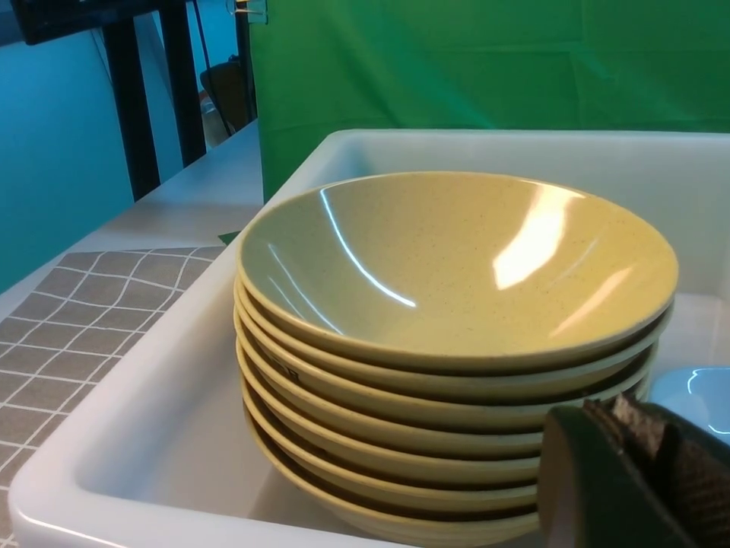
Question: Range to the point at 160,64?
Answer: 150.3 cm.

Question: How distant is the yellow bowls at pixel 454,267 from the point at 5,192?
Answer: 183.1 cm.

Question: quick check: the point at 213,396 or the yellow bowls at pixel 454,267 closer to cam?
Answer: The point at 213,396.

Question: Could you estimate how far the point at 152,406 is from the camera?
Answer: 31.6 cm.

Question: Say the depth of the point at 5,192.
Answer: 191.9 cm.

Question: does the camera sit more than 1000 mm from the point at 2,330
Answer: No.

